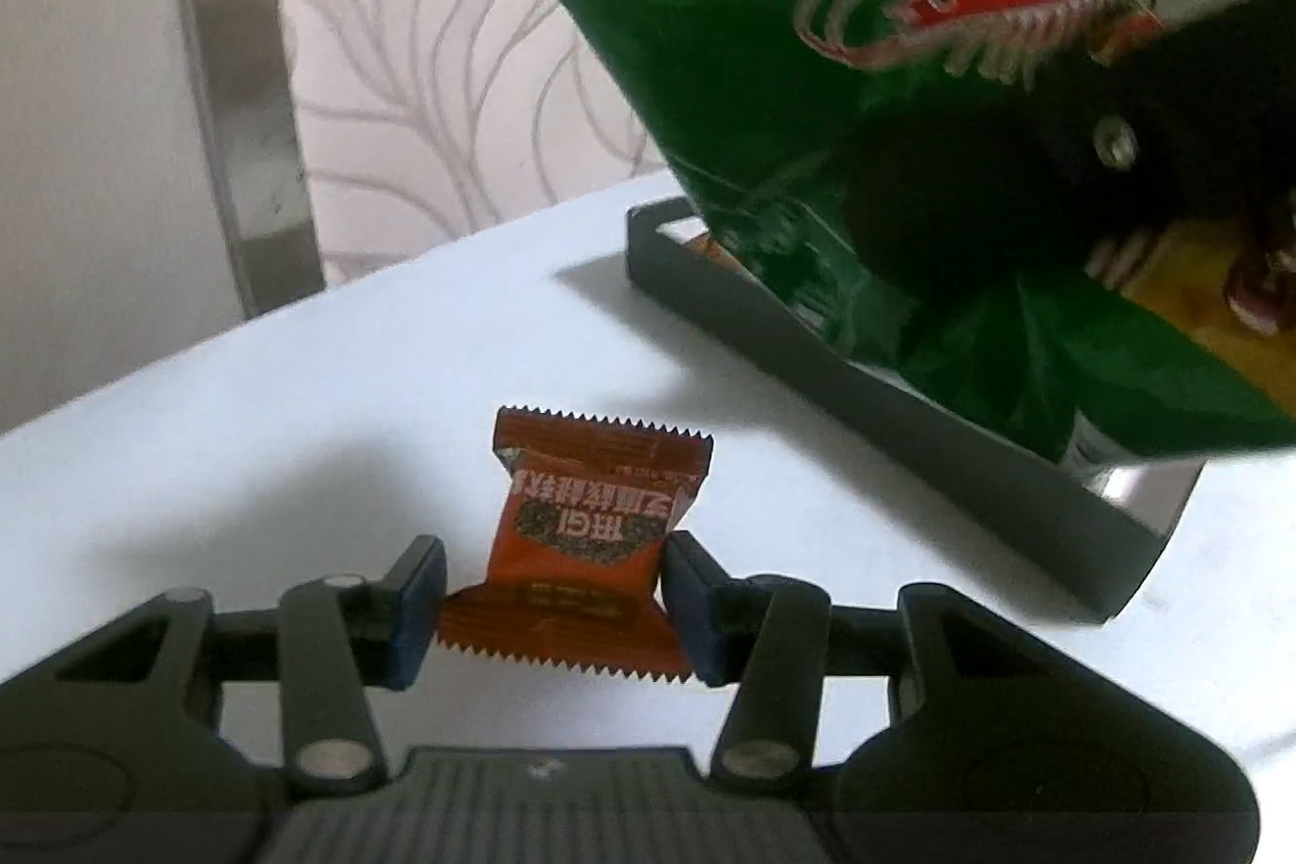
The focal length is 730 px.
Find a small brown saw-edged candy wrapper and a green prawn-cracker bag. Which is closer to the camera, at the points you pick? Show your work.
Small brown saw-edged candy wrapper: at (595, 502), depth ≈ 14.5 cm
Green prawn-cracker bag: at (746, 60), depth ≈ 8.3 cm
Depths: 8.3 < 14.5
Closer: green prawn-cracker bag
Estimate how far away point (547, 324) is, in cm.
36.0
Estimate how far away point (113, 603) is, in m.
0.21
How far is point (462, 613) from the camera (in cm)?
13.8
